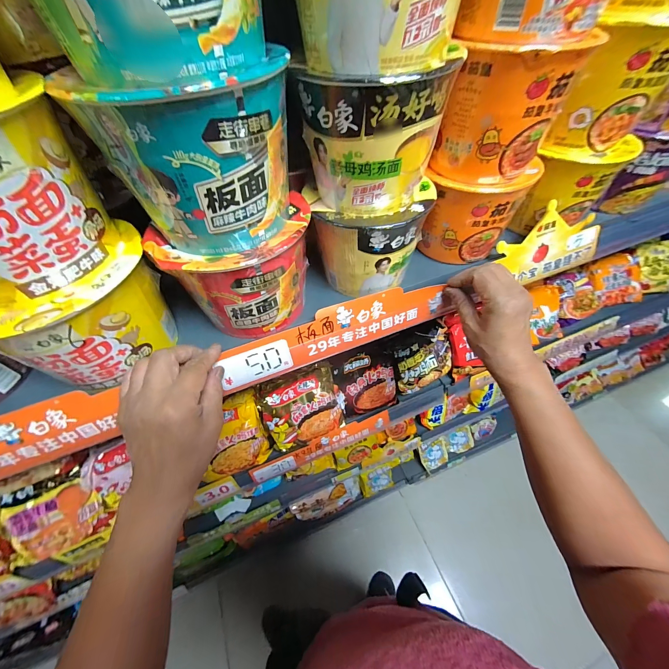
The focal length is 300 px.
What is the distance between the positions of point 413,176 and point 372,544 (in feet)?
5.204

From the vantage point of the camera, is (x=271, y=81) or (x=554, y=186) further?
(x=554, y=186)

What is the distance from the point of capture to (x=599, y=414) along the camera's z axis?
1599mm

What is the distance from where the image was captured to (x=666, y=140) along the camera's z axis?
1.184 feet

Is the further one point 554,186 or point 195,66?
point 554,186

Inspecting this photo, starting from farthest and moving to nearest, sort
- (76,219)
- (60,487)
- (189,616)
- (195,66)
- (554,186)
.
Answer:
(189,616) > (60,487) > (554,186) > (76,219) > (195,66)

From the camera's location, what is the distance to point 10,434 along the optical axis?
270mm

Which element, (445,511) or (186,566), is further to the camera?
(445,511)

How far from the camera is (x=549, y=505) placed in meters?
0.312

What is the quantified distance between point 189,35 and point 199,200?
0.266 ft

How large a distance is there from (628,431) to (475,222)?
1.943 metres

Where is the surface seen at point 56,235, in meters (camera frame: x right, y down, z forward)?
(-0.187, -0.067, 0.201)

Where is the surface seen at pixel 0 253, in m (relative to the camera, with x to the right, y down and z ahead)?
(-0.205, -0.050, 0.184)

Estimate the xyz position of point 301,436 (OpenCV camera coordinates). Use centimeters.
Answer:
(-6.3, 19.5, 56.9)

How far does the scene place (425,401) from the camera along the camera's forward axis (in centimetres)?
68.8

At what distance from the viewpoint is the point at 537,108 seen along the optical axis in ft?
0.821

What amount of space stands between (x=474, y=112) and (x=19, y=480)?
0.786 m

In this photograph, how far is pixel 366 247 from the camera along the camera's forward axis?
28.8 cm

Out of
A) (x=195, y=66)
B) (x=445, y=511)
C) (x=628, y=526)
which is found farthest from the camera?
(x=445, y=511)

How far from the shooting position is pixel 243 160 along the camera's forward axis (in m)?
0.193

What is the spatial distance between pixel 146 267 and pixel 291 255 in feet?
0.428

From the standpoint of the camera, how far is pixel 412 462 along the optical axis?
127.6 cm

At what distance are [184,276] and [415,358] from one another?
0.472m
